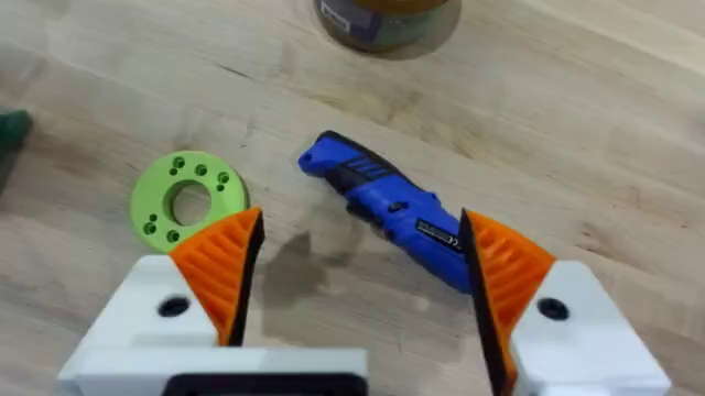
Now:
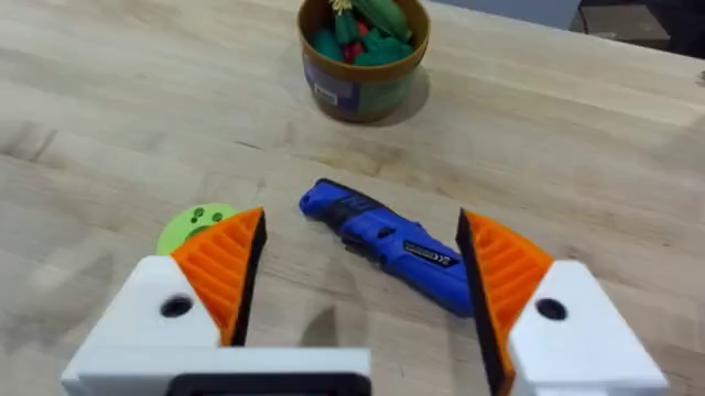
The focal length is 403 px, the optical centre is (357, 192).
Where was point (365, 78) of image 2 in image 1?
[388, 8]
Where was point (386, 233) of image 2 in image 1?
[397, 208]
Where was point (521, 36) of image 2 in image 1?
out of view
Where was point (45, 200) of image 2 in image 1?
out of view
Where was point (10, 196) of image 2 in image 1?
out of view
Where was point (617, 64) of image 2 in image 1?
out of view
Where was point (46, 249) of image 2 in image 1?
out of view
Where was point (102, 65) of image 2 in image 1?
out of view
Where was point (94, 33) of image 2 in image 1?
out of view
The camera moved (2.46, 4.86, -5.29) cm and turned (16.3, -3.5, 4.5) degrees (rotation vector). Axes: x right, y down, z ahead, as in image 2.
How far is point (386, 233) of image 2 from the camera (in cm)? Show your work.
Same point in image 1: (397, 208)
Lens distortion: small
Corrected for the turn = (397, 208) rotated by (-16.3, 3.5, -4.5) degrees = (431, 323)
Disparity in y = 323 − 233 = 90 px
Pixels from centre = 323 − 192 = 131 px
Depth = (focal length × move down − pixels from centre × move ahead) ÷ disparity = (403 × 4.86 − 131 × (-5.29)) ÷ 90 = (1958.58 − (-692.99)) ÷ 90 = 2651.57 ÷ 90 = 29.5 cm
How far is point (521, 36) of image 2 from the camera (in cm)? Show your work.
Same point in image 1: out of view, so can't triangulate
Depth ≈ 43.7 cm
